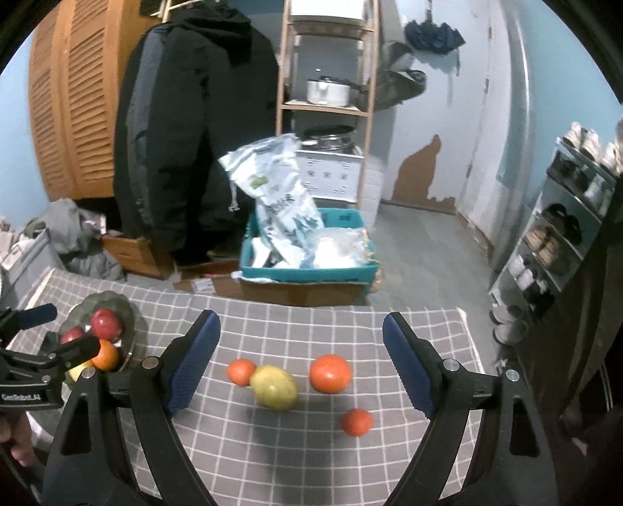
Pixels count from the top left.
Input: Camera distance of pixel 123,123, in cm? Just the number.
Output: 48.9
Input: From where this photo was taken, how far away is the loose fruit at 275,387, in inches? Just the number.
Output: 11.6
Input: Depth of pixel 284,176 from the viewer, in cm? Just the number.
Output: 64.6
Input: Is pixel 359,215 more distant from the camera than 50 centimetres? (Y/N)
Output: Y
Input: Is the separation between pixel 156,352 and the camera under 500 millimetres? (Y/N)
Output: Y
